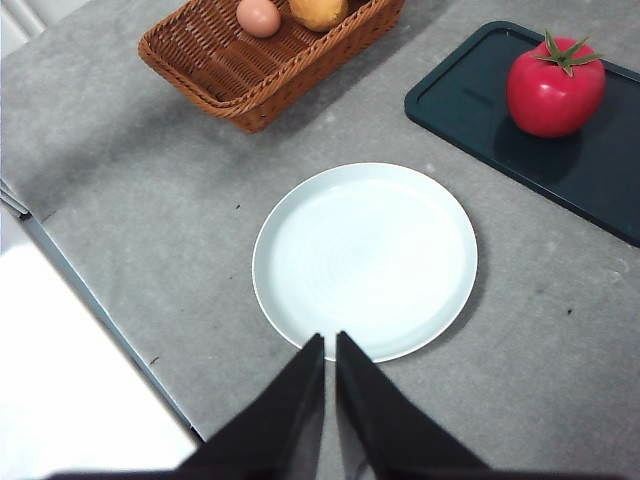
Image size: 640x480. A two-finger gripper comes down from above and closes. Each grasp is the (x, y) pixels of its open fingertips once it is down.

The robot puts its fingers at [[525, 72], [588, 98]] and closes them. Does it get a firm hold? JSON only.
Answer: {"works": false, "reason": "too_narrow"}

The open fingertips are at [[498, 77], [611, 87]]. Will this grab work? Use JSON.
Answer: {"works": true}

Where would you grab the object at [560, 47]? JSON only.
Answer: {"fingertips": [[498, 81], [611, 99]]}

